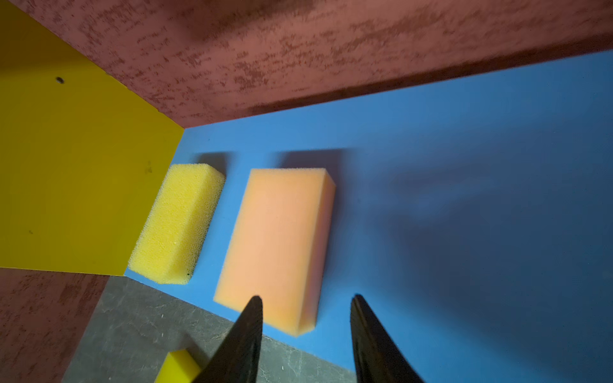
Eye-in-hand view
**Question:** As the gripper's camera sees it, which way, up or down, to aim at the blue board seen at (471,165)?
**Answer:** Up

**Question:** Under 3 in from my fingertips to the coarse yellow sponge seen at (169,244)?
**Answer:** No

**Question:** How far sideways must you move the gripper to be aligned with the blue board seen at (471,165)?
**Answer:** Right by 4.4 in

**Question:** Along the approach vector, what's the offset from the TCP to the blue board seen at (471,165)?
**Answer:** Roughly 2.7 in

